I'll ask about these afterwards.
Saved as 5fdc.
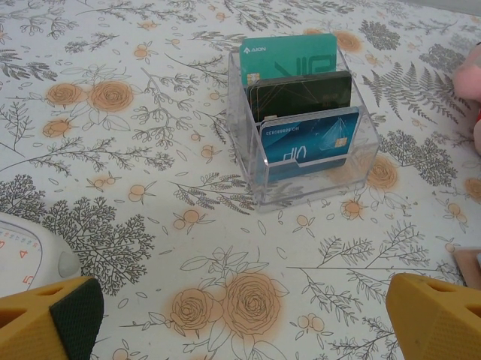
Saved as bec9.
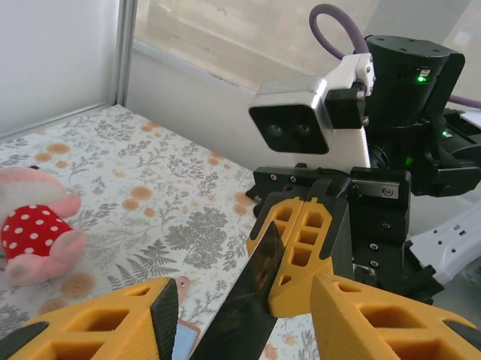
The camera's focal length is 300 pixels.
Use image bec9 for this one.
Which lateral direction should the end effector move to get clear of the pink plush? Right
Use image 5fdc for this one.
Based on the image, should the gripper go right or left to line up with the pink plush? Right
